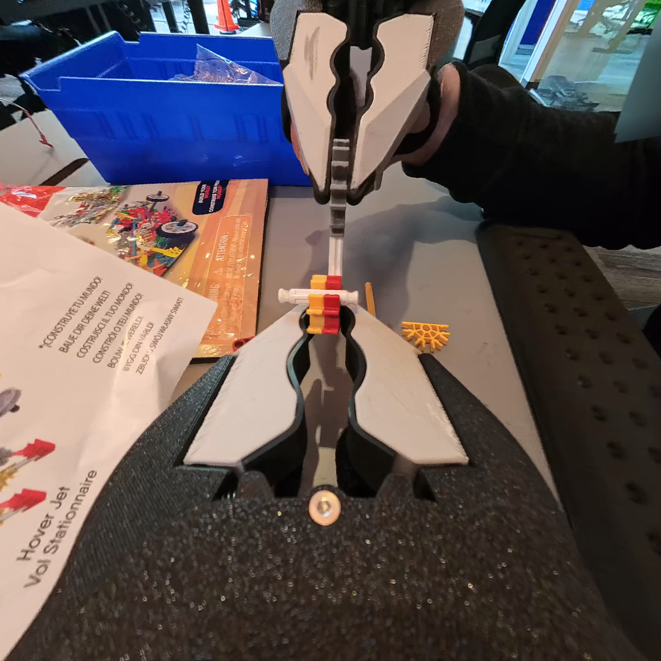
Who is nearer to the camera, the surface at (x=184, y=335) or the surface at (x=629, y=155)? the surface at (x=184, y=335)
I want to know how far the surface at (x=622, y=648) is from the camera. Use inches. 1.6 inches
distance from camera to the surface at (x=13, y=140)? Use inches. 15.8 inches
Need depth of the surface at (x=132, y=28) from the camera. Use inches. 79.3 inches
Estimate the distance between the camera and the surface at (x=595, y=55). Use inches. 119.4 inches
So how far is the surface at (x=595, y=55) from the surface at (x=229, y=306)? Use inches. 199.7 inches
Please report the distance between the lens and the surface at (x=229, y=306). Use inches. 8.9 inches
